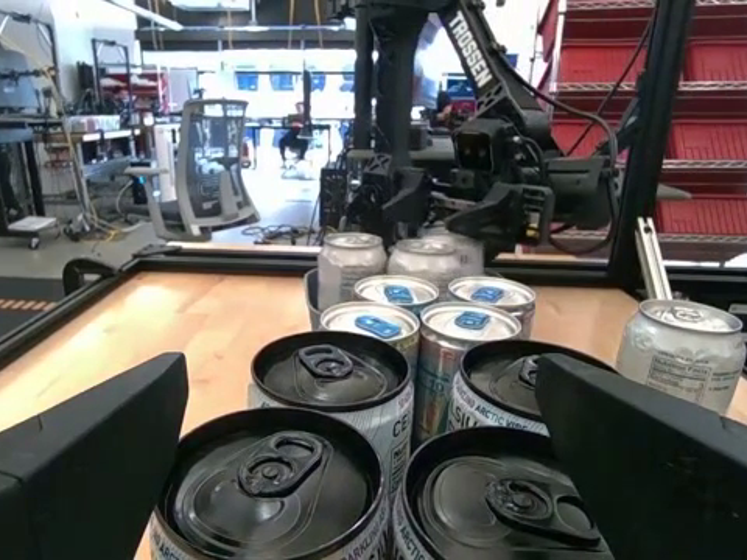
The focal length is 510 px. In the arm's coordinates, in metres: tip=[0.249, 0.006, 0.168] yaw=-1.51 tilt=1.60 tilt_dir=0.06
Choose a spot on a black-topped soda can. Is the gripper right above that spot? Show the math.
Black-topped soda can: at (332, 372)
Spot straight below the gripper: (370, 515)
Gap right in the image ≈ -0.009 m
Gap up in the image ≈ 0.065 m
Image right, in the arm's axes = (cos(yaw), sin(yaw)) = (cos(-1.51), sin(-1.51)) = (0.061, -0.998)
Image up, in the arm's axes = (-sin(yaw), cos(yaw)) = (0.998, 0.061)
Move = gap right × image right + gap up × image up = -0.009 × (0.061, -0.998) + 0.065 × (0.998, 0.061) = (0.064, 0.013) m
Goal = tip + move = (0.249, 0.006) + (0.064, 0.013) = (0.313, 0.019) m
Distance to move = √(0.064² + 0.013²) = 0.065 m
Lined up (within 0.02 m)? 0.065 ≥ 0.02, so no
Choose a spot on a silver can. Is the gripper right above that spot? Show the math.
Silver can: at (682, 352)
Spot straight below the gripper: (370, 515)
Gap right in the image ≈ 0.204 m
Gap up in the image ≈ 0.177 m
Image right, in the arm's axes = (cos(yaw), sin(yaw)) = (cos(-1.51), sin(-1.51)) = (0.061, -0.998)
Image up, in the arm's axes = (-sin(yaw), cos(yaw)) = (0.998, 0.061)
Move = gap right × image right + gap up × image up = 0.204 × (0.061, -0.998) + 0.177 × (0.998, 0.061) = (0.189, -0.193) m
Goal = tip + move = (0.249, 0.006) + (0.189, -0.193) = (0.438, -0.187) m
Distance to move = √(0.189² + (-0.193)²) = 0.270 m
Lined up (within 0.02 m)? 0.270 ≥ 0.02, so no
